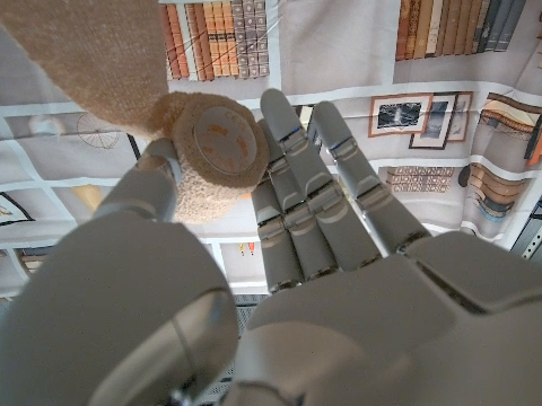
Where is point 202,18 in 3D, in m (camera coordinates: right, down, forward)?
(-0.112, -0.281, 0.433)

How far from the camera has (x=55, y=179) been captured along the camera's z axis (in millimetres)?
563

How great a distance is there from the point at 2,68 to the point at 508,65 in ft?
2.970

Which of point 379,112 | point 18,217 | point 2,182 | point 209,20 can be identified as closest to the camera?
point 209,20

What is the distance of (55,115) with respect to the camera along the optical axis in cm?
50.0

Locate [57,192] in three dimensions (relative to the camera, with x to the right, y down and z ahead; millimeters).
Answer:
(-466, -21, 584)

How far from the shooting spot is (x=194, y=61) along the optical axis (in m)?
0.461

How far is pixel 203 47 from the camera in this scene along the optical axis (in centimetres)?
45.2

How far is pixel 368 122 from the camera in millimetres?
502

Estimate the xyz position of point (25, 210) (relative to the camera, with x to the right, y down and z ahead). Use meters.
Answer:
(-0.563, 0.017, 0.620)

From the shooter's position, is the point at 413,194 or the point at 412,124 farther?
the point at 413,194

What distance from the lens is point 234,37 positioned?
1.459 feet

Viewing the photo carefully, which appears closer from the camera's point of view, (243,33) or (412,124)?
(243,33)

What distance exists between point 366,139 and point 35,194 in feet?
2.382

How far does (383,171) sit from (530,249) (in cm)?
154.3

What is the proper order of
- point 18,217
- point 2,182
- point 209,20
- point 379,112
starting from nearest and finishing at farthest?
point 209,20 → point 379,112 → point 2,182 → point 18,217

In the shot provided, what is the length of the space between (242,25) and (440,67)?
371 mm

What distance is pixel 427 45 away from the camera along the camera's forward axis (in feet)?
1.457

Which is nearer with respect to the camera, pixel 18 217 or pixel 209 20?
pixel 209 20

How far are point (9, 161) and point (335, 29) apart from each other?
0.667 metres

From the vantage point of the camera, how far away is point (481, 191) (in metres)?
0.574

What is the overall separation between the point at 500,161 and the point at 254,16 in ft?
1.901

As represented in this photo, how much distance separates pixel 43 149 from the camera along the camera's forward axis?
52.6 centimetres
